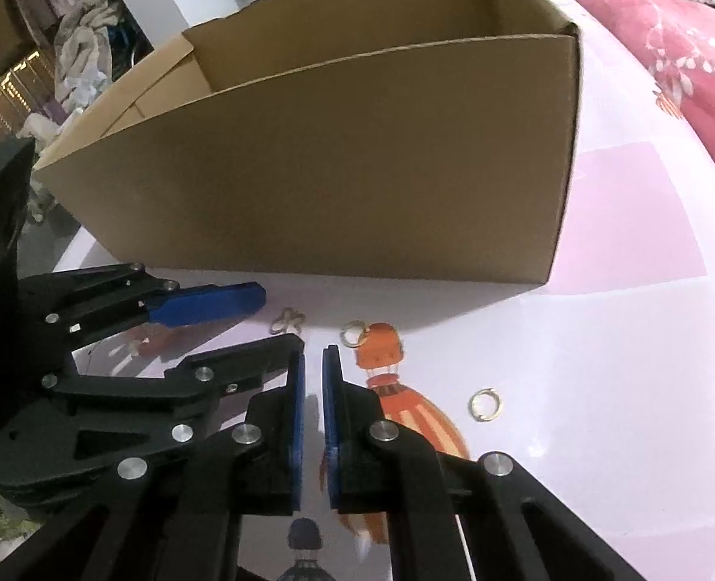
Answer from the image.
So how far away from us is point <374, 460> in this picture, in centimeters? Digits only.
7.8
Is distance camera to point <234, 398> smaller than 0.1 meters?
no
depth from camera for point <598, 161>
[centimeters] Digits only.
17.5
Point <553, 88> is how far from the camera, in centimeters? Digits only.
7.8
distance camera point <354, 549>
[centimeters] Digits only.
11.8
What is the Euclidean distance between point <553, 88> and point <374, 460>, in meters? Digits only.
0.104
